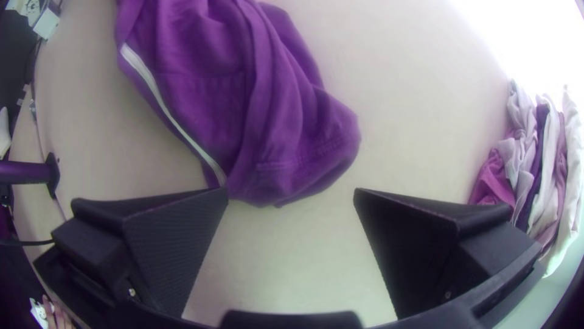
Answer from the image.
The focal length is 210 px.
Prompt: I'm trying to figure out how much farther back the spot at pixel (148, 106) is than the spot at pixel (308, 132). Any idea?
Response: 2.2cm

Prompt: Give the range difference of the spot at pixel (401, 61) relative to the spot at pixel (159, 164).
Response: 3.9cm

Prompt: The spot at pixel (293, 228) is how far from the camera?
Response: 16.8cm

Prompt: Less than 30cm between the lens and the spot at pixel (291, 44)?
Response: yes

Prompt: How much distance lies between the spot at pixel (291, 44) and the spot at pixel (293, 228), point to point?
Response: 15.2cm

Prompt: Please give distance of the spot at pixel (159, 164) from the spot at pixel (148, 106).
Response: 5.8cm

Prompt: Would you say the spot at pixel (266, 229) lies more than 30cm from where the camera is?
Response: no

